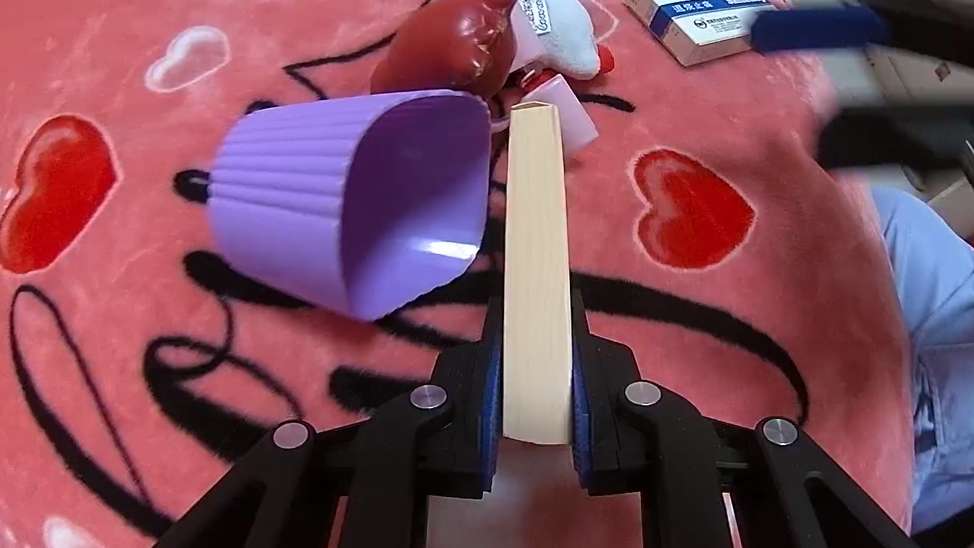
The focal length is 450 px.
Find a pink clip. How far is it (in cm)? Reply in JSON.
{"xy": [571, 111], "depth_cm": 16.8}
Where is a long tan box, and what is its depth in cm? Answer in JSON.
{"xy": [535, 245], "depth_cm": 10.4}
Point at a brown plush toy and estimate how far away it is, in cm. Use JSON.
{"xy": [460, 45], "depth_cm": 12.0}
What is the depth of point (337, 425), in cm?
11.4
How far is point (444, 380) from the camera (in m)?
0.08
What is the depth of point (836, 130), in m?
0.08
